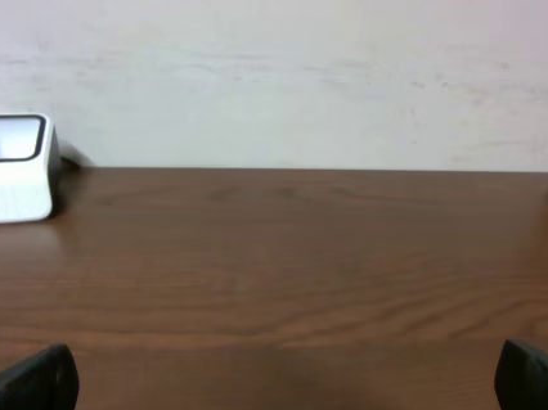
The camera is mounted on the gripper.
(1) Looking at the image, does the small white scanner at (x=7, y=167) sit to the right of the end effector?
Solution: no
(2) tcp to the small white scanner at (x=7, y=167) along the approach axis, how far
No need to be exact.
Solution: 34 centimeters
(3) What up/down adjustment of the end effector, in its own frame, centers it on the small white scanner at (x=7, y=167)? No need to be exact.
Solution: down: 5 centimeters
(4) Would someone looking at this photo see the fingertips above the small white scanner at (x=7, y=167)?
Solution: no
